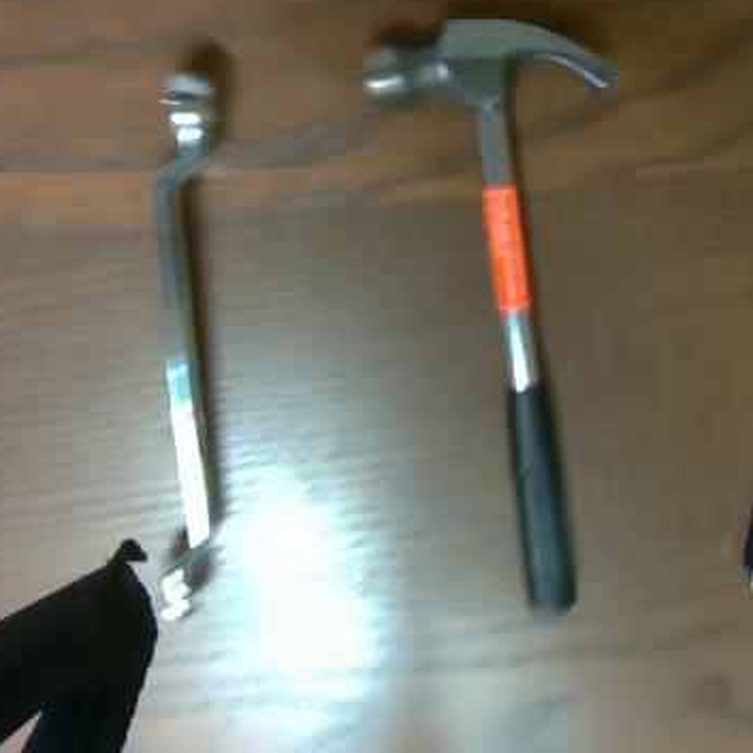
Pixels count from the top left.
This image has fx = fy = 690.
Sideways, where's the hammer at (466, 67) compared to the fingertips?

Left: 4 mm.

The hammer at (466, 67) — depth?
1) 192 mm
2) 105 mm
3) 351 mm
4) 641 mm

1

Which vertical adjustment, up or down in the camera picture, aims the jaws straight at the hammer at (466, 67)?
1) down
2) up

2

